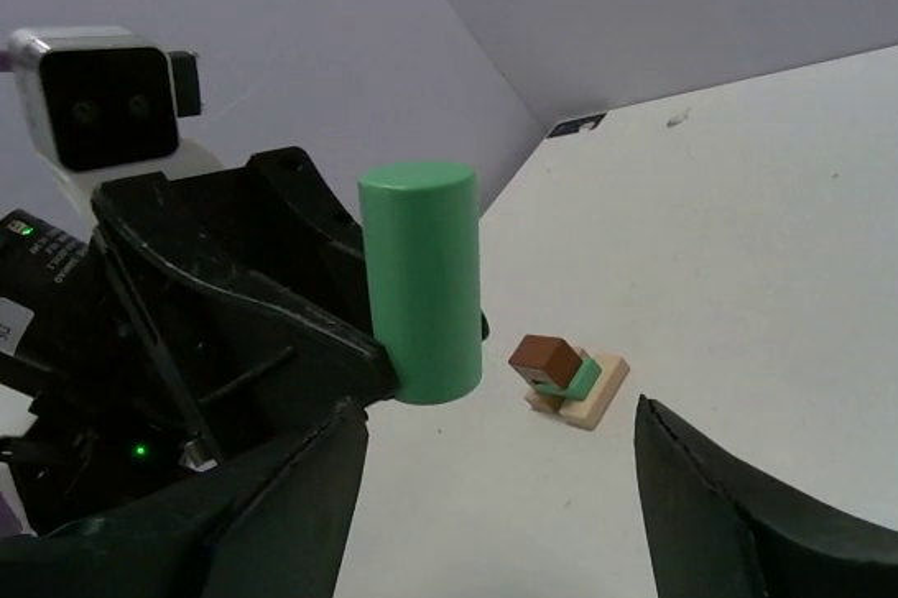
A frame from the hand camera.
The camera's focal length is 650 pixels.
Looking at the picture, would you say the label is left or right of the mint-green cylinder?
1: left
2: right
1

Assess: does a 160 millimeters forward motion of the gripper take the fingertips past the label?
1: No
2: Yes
2

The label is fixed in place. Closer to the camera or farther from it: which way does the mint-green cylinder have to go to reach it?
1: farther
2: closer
1

